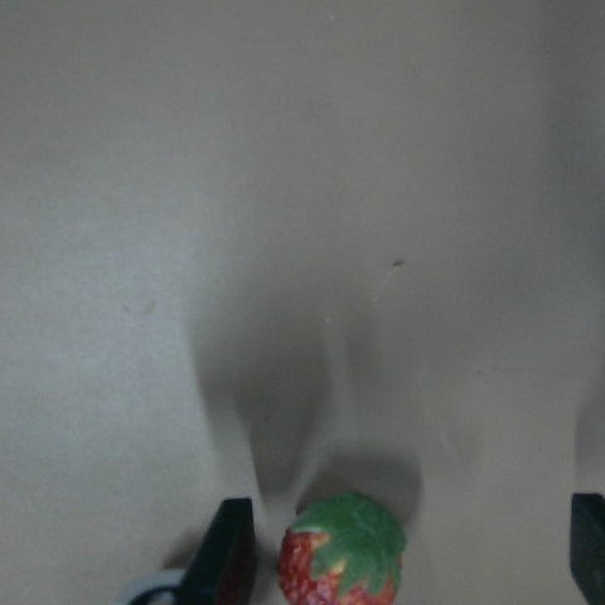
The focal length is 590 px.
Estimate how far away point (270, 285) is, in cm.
13.9
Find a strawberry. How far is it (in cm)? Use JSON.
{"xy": [344, 545], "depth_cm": 14.0}
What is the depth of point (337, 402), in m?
0.151
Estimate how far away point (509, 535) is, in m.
0.171
